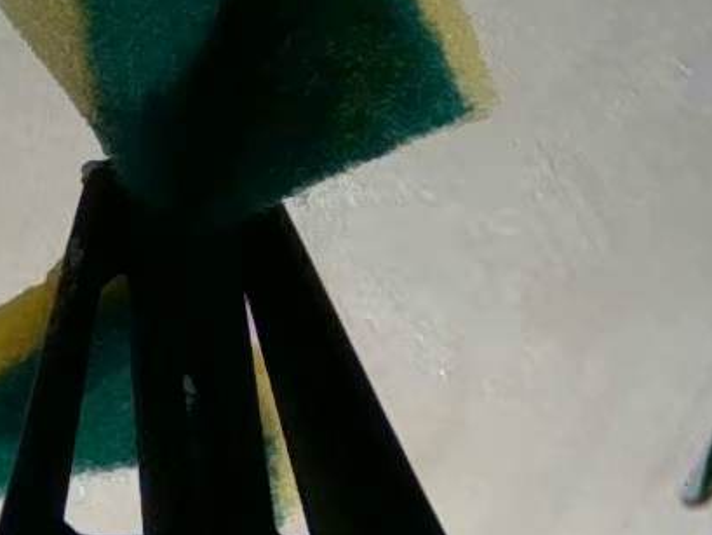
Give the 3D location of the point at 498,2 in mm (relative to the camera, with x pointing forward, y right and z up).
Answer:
(297, 34, 66)

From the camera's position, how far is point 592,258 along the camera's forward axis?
340 mm

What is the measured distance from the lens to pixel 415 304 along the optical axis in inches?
12.74

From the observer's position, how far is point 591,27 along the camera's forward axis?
31.1 centimetres

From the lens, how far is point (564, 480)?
371 millimetres

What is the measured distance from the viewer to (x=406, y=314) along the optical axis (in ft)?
1.064

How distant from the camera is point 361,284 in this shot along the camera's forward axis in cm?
31.5

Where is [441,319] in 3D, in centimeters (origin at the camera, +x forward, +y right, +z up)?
(32.9, 2.2, -1.4)

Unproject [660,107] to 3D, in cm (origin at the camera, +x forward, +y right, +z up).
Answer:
(32.9, 7.8, 4.3)

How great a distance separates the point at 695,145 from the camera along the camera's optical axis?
0.338 metres

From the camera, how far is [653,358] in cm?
36.2

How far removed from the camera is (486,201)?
12.61 inches
